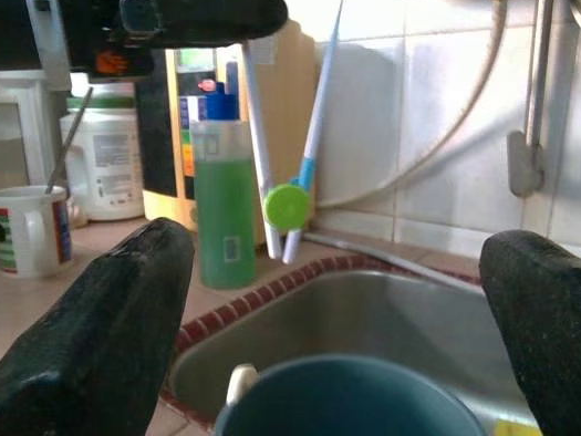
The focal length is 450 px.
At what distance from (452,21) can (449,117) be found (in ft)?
0.37

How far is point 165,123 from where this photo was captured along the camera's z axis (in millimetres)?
593

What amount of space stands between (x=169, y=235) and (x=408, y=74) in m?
0.54

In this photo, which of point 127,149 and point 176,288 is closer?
point 176,288

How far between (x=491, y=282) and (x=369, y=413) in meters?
0.10

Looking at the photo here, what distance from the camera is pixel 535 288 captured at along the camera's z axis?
7.7 centimetres

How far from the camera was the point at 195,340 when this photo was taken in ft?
1.27

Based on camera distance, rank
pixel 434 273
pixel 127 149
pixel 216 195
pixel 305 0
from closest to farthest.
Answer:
pixel 216 195, pixel 434 273, pixel 305 0, pixel 127 149

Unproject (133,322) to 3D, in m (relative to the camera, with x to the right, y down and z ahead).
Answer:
(-0.024, 0.016, 0.068)

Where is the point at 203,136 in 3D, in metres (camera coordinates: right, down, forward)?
(-0.085, -0.079, 0.437)

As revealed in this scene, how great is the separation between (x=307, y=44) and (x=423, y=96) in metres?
0.17

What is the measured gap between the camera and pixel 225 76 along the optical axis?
511mm

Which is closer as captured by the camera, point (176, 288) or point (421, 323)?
point (176, 288)

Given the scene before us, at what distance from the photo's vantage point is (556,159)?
0.48m

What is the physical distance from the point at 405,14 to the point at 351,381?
1.692 ft

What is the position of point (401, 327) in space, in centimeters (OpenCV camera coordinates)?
(13.5, 13.3, 53.8)

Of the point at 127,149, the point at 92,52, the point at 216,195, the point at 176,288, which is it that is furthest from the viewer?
the point at 127,149

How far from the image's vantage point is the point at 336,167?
654 mm

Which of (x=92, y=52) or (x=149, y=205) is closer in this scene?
(x=92, y=52)

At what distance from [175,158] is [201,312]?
248mm

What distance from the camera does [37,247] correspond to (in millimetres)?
478

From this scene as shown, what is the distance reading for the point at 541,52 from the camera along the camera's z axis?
1.462 ft

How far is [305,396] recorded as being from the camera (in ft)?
0.56
